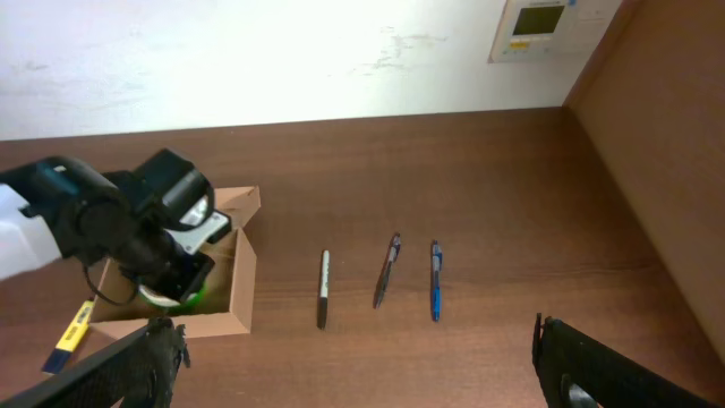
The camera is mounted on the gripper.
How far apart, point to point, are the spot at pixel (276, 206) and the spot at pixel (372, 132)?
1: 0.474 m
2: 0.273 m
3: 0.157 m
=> 2: 0.273 m
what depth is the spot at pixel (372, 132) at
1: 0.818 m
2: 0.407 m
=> 1: 0.818 m
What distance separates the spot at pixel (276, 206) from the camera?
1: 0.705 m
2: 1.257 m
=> 1: 0.705 m
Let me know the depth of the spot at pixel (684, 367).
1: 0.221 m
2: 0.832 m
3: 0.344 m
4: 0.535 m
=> 4: 0.535 m
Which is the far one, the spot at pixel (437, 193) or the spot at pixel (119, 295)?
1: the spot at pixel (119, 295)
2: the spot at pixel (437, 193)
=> 2: the spot at pixel (437, 193)
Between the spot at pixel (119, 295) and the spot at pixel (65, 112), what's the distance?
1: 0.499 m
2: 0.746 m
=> 1: 0.499 m
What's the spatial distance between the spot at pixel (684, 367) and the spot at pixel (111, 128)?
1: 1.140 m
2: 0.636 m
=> 1: 1.140 m
